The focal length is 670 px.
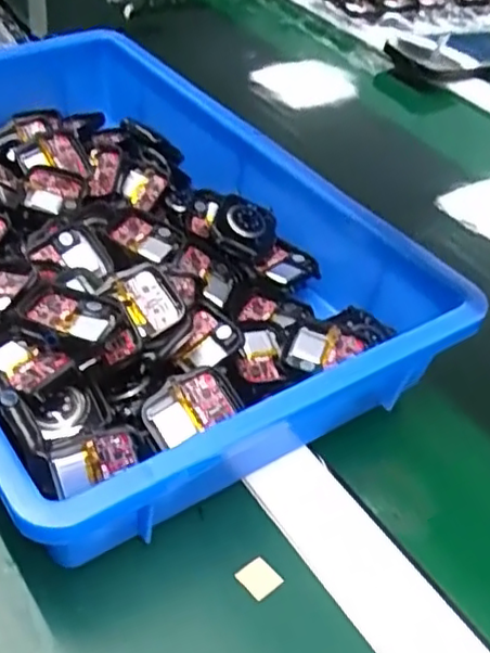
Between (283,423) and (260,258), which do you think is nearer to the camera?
(283,423)

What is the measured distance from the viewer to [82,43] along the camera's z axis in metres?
0.53

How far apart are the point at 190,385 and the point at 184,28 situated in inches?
50.92

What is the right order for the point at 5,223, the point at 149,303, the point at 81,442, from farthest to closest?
the point at 5,223 → the point at 149,303 → the point at 81,442

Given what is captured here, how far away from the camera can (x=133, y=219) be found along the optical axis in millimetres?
416

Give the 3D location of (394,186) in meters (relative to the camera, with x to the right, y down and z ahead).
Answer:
(0.286, -0.265, 1.416)

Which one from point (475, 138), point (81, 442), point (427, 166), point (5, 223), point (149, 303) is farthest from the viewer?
point (427, 166)

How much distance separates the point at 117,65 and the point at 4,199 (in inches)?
6.99

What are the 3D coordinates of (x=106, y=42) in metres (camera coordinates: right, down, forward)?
(-0.105, -0.207, 0.532)

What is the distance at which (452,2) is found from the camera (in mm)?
889

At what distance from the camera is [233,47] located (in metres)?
1.50

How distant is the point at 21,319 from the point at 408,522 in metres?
0.21

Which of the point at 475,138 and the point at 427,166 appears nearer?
the point at 475,138

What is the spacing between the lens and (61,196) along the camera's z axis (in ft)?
1.40

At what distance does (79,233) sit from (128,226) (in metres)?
0.04

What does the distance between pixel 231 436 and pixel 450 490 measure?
0.502ft

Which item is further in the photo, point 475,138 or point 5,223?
point 475,138

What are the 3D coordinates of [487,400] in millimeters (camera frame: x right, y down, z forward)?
(385, 125, 1118)

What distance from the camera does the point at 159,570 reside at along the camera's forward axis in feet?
0.92

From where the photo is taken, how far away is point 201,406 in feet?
0.98

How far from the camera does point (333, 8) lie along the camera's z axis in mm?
831

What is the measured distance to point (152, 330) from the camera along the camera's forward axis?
33.8 centimetres

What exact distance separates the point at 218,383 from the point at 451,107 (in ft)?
1.78
